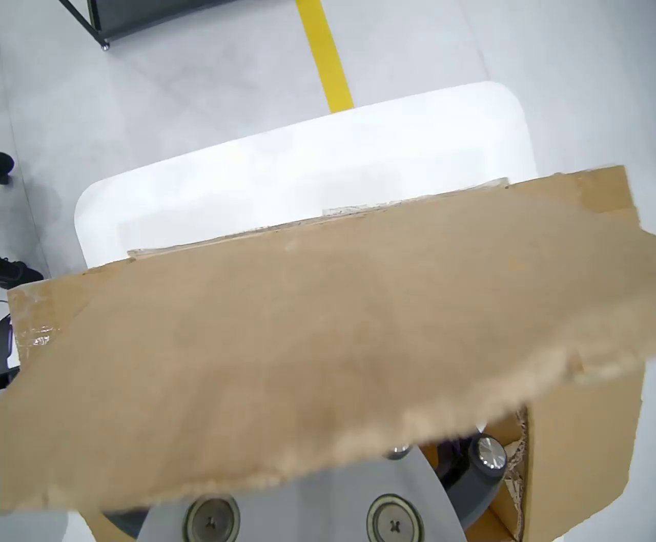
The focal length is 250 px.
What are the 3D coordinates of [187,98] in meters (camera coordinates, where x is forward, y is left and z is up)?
(0.913, 0.457, 0.628)

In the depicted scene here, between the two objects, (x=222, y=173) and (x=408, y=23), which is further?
(x=408, y=23)

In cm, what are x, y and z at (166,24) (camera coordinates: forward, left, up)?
(88.6, 54.1, 92.3)

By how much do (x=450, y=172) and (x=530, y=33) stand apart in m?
1.40

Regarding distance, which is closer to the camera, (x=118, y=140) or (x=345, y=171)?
(x=345, y=171)

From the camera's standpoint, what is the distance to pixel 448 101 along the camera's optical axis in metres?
0.29

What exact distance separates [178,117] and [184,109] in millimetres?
40

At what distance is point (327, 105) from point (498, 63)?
789 mm

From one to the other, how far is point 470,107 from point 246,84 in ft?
3.03

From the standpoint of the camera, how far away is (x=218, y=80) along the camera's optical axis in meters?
0.92

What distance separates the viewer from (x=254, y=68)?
93.2 cm

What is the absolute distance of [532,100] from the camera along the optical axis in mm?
972

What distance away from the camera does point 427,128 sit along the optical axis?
0.29m

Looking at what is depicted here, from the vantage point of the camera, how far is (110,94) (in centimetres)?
89.2

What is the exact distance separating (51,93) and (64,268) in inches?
26.68

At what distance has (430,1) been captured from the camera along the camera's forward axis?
935mm

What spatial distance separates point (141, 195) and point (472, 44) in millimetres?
1401

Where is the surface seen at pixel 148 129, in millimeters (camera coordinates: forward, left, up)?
(911, 600, 510)

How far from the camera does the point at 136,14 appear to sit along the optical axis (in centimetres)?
83.8

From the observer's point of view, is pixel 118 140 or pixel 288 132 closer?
pixel 288 132

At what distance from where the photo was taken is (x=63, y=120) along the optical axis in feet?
2.92
